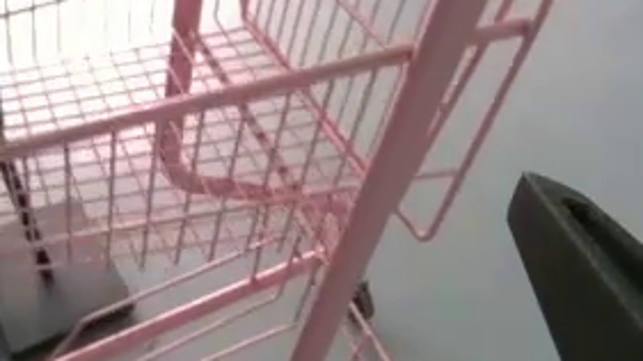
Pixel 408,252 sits 1.347 m from the camera.
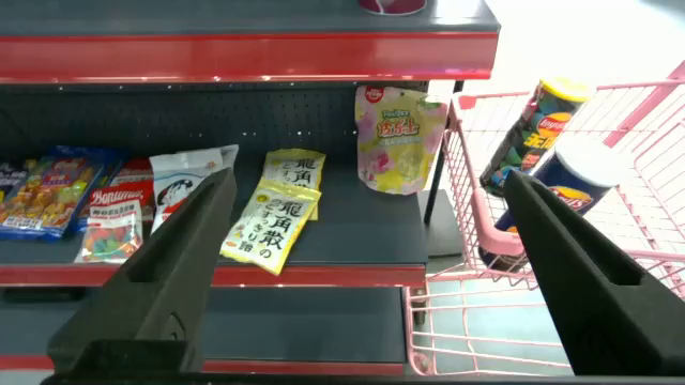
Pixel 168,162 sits 0.717 m from the camera.
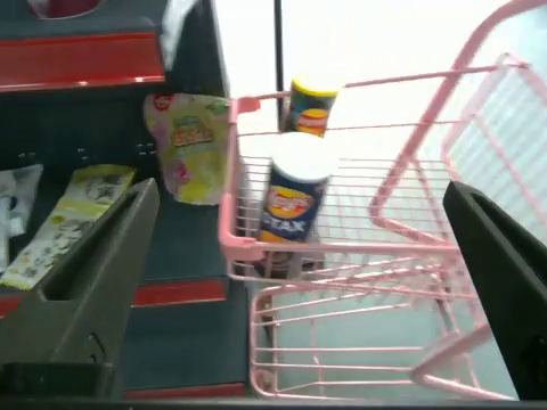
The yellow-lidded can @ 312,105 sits 0.485 m from the camera.
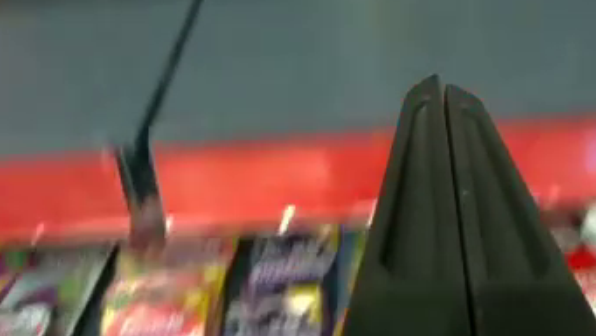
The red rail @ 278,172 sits 0.281 m from the camera.
